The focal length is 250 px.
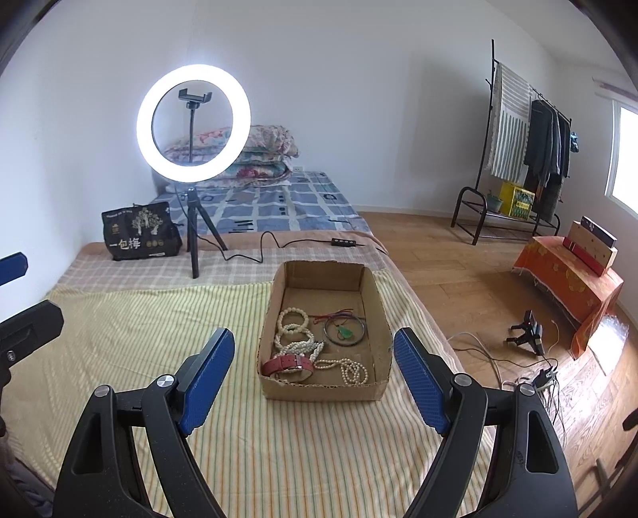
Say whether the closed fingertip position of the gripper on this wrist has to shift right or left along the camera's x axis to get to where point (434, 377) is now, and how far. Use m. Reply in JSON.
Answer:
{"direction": "right", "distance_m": 0.042}

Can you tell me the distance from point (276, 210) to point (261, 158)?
0.396 metres

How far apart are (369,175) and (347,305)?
1537 millimetres

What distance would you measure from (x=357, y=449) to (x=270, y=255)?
0.481m

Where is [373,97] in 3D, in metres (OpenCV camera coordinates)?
(0.422, -1.185, 1.411)

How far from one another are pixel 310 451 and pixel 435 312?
0.875 meters

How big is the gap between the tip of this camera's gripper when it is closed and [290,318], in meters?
0.303

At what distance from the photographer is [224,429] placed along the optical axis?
0.807ft

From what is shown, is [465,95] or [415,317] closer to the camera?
[415,317]

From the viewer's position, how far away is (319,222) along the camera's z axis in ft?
2.761

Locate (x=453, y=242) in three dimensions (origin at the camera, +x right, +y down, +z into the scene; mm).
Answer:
(999, -165, 1546)

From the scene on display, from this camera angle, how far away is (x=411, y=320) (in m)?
0.434

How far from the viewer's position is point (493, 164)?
1.347 m

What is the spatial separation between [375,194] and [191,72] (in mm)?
1688

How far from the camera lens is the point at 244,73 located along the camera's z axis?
123.0cm

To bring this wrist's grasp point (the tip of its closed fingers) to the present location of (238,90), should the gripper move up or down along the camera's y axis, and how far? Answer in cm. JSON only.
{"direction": "up", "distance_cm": 36.6}

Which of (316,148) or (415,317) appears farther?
(316,148)

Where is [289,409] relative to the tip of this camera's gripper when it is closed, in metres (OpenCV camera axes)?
(-0.034, 0.154, 0.156)

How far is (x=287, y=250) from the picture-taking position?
634 millimetres

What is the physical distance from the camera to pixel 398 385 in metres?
0.321

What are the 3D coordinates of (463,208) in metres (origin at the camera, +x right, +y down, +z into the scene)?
(1.362, -0.513, 1.890)

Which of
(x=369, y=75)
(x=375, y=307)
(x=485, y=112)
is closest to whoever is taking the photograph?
(x=375, y=307)

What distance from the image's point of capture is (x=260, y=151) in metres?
1.108

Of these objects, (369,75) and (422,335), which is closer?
(422,335)

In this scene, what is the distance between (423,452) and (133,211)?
0.781 metres

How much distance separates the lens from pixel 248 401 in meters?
0.288

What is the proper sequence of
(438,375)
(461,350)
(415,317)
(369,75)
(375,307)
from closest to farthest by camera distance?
1. (438,375)
2. (375,307)
3. (415,317)
4. (461,350)
5. (369,75)
